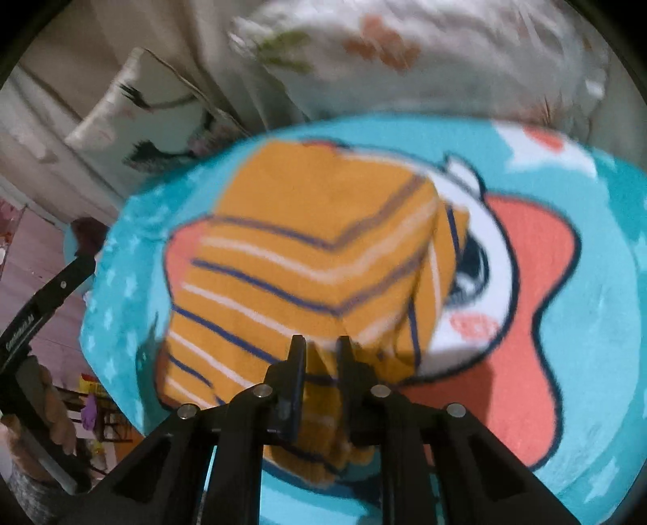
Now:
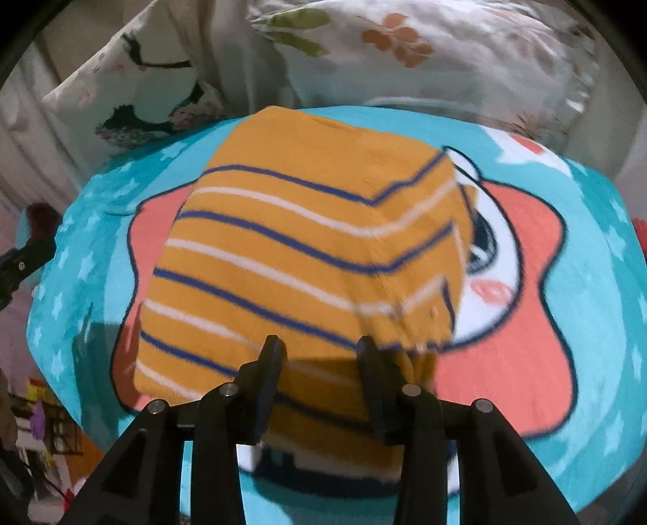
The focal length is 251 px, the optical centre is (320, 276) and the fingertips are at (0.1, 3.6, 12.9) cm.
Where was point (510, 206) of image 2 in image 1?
[514, 222]
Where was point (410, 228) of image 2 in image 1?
[364, 270]
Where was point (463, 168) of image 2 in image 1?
[464, 179]
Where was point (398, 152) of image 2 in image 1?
[369, 184]
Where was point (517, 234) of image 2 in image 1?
[516, 257]
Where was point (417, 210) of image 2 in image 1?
[374, 250]
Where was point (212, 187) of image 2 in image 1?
[213, 238]
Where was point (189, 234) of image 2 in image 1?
[193, 281]
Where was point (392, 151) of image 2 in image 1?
[363, 185]
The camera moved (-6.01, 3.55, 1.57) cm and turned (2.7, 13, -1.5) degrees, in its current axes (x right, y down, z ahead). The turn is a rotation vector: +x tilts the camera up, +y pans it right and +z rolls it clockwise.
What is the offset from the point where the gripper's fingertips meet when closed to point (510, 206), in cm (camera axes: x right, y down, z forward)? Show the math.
Same point in image 1: (514, 222)
Lens distortion: too large to triangulate
Estimated depth ≈ 19.1 cm
Right of the camera ≈ 19.1 cm
Down from the camera ≈ -7.1 cm
From the fingertips = (right, down, depth) − fingertips = (19.1, -7.1, 19.1) − (0.1, 3.6, 12.9) = (19.0, -10.7, 6.2) cm
Between the fingers? no
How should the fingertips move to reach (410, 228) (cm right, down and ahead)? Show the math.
Same point in image 1: (364, 270)
Lens distortion: small
With the camera's turn undone = (364, 270) rotated by (-2.7, -13, 1.5) degrees = (307, 282)
Disparity in x = 307 − 410 = -103 px
Pixels from centre = 307 − 320 = -13 px
Depth = (focal length × move right − pixels from centre × move ahead) ÷ disparity = (251 × (-6.01) − (-13) × 1.57) ÷ (-103) = (-1508.51 − (-20.41)) ÷ (-103) = -1488.1 ÷ (-103) = 14.4 cm
Right of the camera ≈ 5.5 cm
Down from the camera ≈ -3.0 cm
From the fingertips = (right, down, depth) − fingertips = (5.5, -3.0, 14.4) − (0.1, 3.6, 12.9) = (5.4, -6.6, 1.5) cm
Between the fingers? no
